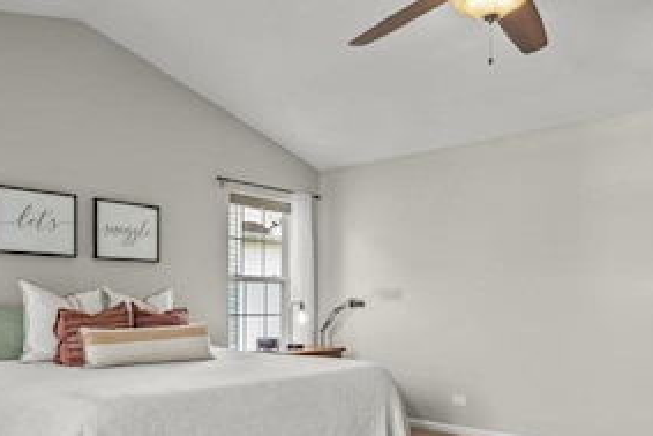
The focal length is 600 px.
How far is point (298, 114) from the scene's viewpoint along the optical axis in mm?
5024

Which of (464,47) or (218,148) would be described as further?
(218,148)

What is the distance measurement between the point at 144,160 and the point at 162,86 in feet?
2.02

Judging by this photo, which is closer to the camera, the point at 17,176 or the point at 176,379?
the point at 176,379

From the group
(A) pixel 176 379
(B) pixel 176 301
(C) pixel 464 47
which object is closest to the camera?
(A) pixel 176 379

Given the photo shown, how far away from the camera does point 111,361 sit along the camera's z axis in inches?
121

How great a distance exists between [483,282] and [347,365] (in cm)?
201

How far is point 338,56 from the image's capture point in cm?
416

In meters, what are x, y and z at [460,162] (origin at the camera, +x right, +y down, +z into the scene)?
(1.11, -0.43, 5.09)

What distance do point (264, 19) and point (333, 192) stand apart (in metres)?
2.32

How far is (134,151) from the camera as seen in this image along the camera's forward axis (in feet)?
14.8

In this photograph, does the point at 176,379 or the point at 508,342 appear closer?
the point at 176,379

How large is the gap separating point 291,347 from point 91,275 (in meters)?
1.84

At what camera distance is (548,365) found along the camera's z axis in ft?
14.5

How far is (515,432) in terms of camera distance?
4.50 metres

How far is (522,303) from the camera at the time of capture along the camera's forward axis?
4590 millimetres

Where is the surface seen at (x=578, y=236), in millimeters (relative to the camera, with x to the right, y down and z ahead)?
(1820, 159, 4384)

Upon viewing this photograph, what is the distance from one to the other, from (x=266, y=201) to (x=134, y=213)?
55.4 inches

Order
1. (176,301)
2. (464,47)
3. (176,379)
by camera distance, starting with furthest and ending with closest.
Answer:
1. (176,301)
2. (464,47)
3. (176,379)

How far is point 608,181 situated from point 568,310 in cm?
95

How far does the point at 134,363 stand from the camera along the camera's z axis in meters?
3.14

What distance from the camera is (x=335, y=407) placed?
9.73 ft

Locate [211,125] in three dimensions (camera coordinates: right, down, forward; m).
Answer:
(-0.96, -0.73, 5.07)
